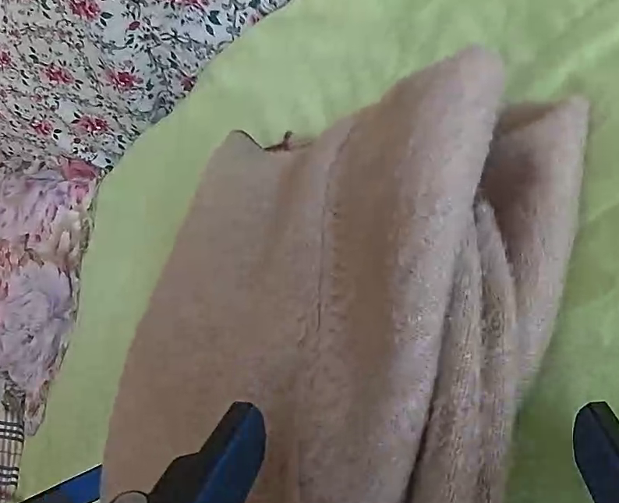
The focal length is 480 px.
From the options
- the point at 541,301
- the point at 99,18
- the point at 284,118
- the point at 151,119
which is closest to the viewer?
the point at 541,301

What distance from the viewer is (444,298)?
11.8 centimetres

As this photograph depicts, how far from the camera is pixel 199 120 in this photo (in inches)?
17.64

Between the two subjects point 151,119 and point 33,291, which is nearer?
point 151,119

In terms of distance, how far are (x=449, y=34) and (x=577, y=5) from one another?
8.0cm

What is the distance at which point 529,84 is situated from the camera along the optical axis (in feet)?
0.619

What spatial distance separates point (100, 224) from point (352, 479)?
2.119 feet

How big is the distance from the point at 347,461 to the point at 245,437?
25mm

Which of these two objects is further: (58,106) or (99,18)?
(58,106)

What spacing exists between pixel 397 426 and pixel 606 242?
3.50 inches

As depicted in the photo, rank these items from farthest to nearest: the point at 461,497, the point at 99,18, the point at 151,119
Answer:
the point at 151,119 → the point at 99,18 → the point at 461,497

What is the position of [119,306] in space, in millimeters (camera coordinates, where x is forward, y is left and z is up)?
(486, 204, -54)

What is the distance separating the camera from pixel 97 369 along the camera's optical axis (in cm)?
48.3

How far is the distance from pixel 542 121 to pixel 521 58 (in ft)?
0.195

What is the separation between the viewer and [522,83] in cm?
19.2

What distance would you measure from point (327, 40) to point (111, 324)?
35.9 cm

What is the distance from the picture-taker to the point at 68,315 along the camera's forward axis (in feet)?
2.307

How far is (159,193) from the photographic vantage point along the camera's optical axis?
0.479 metres

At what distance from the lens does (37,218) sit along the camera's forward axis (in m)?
0.709

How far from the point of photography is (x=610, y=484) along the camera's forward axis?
0.073 metres

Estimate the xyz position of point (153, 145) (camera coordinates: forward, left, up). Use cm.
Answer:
(54.4, 18.8, 12.5)

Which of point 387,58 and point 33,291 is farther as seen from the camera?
point 33,291

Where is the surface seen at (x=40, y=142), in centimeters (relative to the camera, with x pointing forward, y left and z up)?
(68.1, 44.1, 17.8)
